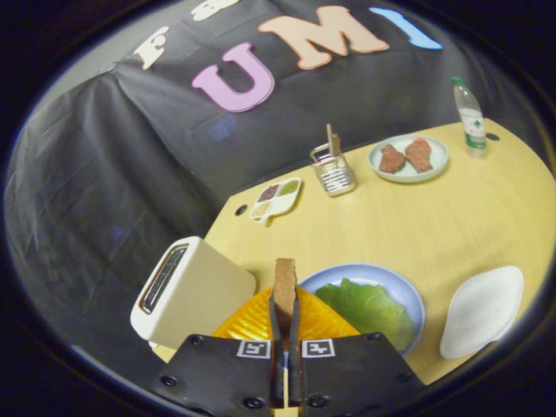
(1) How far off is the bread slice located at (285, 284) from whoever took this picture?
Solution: 4.6 inches
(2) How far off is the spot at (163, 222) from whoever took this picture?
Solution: 28.2 inches
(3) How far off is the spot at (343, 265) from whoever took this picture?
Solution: 9.8 inches
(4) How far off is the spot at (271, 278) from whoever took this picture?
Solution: 13.1 inches
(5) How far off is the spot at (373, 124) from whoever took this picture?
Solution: 21.2 inches
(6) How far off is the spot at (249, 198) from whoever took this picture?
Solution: 26.7 inches
